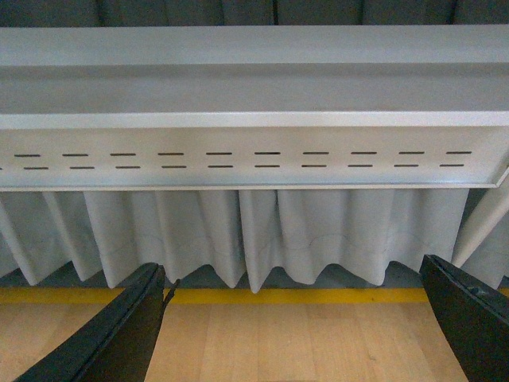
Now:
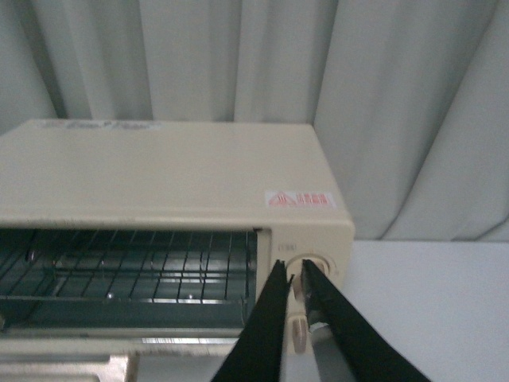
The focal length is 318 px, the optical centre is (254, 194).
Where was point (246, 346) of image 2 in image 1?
on the gripper
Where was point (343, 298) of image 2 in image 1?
on the gripper
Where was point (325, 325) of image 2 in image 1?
on the gripper
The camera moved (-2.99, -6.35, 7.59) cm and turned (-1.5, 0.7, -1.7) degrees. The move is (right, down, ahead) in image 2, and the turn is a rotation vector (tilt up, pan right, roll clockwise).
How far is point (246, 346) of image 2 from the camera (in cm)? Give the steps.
Match in image 1: it moves with the camera, so can't triangulate
Estimated depth: about 6.5 cm
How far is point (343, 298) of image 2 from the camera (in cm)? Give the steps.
Match in image 1: it moves with the camera, so can't triangulate
Estimated depth: about 7.8 cm
